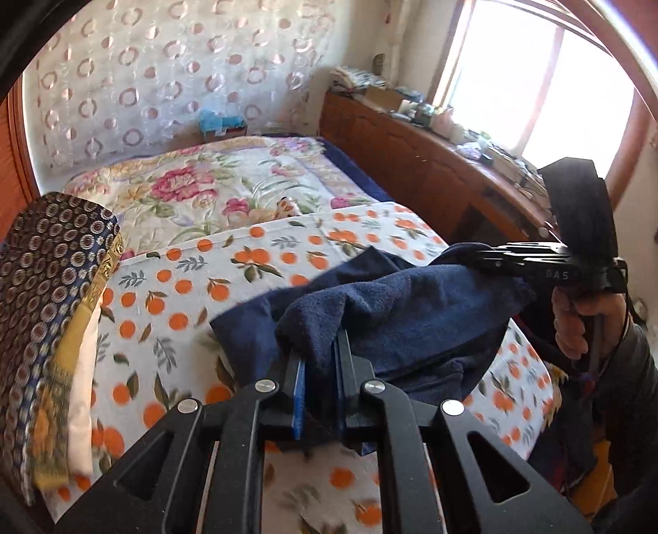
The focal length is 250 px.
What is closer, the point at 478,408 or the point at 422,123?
the point at 478,408

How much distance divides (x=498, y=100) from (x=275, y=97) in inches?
63.34

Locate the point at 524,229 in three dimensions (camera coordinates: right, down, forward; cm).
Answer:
(97.9, -23.3, 93.8)

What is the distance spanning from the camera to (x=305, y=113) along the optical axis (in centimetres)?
176.7

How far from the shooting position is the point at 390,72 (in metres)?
1.448

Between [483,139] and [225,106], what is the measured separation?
1771 mm

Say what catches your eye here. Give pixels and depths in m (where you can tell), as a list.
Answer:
- dark navy fleece garment (411, 312)
- cluttered wooden cabinet (411, 156): 1.339 m
- orange-print sheet (185, 296): 0.242 m
- floral quilt (214, 185): 0.834 m

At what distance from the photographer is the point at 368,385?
0.248ft

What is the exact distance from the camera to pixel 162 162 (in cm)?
89.9

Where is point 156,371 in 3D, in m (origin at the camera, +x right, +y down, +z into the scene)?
(-0.152, 0.087, 0.184)

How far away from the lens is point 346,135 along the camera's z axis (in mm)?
1727

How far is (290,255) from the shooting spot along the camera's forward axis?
0.312 m

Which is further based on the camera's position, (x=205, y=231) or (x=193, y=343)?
(x=205, y=231)

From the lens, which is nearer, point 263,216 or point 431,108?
point 263,216

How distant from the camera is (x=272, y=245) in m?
0.316

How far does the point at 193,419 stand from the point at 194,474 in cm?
1.8

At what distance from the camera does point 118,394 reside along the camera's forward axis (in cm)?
15.7

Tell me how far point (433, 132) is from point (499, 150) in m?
0.459
